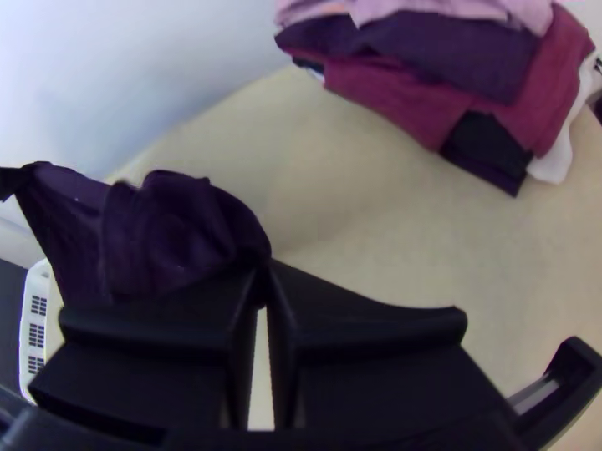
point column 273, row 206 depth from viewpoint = 34.2 centimeters
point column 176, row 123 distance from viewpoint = 56.1 centimeters
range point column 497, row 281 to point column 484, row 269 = 1.8 centimeters
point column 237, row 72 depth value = 48.2 centimeters
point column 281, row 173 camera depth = 35.4 centimeters
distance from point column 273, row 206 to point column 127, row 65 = 40.2 centimeters
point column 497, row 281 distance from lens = 20.9 centimeters
